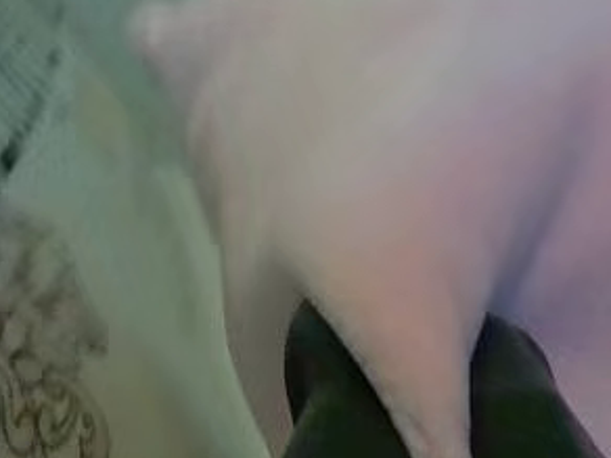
1. Which is further into the scene, pixel 559,136 or pixel 371,423?
A: pixel 371,423
B: pixel 559,136
B
2. Which is further into the scene, pixel 314,408 or pixel 44,314?
A: pixel 314,408
B: pixel 44,314
B
3. Which is further into the scene, pixel 65,433 or pixel 400,226?
A: pixel 400,226
B: pixel 65,433
B
4. Estimate the camera's range to pixel 72,222.
A: 67.8 cm
B: 9.5 cm
C: 35.2 cm
D: 18.3 cm
C
5. Estimate the distance that separates pixel 65,433 and pixel 314,408.
A: 32.5 cm
B: 19.7 cm
B
